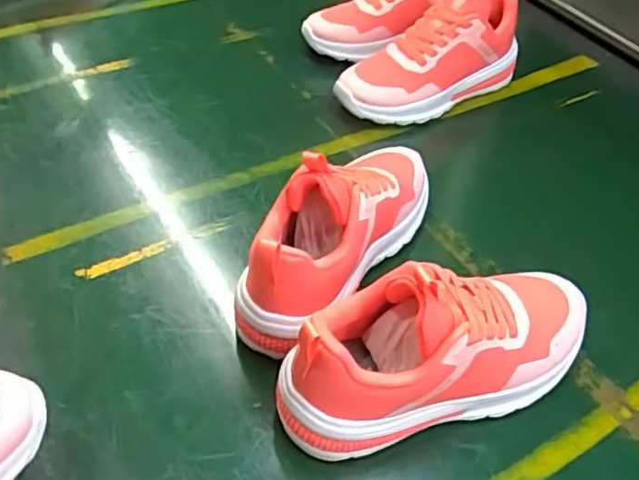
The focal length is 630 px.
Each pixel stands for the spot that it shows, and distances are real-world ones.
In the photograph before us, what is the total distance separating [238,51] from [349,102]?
0.18 metres

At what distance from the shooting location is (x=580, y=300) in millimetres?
470

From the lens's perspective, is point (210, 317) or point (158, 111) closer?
point (210, 317)

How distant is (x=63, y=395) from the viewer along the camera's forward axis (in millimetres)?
436

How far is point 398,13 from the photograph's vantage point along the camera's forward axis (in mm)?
718

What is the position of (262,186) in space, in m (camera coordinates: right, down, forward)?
(-0.055, -0.051, 0.603)

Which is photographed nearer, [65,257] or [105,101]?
[65,257]

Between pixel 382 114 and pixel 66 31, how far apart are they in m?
0.40

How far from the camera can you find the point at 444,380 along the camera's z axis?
15.03 inches

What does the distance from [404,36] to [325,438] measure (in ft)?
1.47

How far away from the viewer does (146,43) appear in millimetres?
751

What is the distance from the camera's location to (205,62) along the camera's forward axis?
2.402 ft

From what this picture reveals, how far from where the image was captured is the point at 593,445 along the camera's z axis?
0.44 meters

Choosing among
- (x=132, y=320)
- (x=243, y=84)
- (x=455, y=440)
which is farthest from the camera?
(x=243, y=84)

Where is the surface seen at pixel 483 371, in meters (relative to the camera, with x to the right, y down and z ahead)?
(0.109, 0.087, 0.419)

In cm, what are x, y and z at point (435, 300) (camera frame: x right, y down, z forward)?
(6.9, 3.5, 37.3)

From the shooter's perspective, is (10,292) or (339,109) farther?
(339,109)

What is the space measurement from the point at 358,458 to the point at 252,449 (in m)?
0.07

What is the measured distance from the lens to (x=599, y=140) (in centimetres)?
71.7

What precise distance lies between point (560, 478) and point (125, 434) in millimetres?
292

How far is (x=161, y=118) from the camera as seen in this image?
666 millimetres

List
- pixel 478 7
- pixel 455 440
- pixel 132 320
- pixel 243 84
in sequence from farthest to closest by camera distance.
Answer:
pixel 243 84 → pixel 478 7 → pixel 132 320 → pixel 455 440

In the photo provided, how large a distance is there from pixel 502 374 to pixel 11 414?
0.30 m
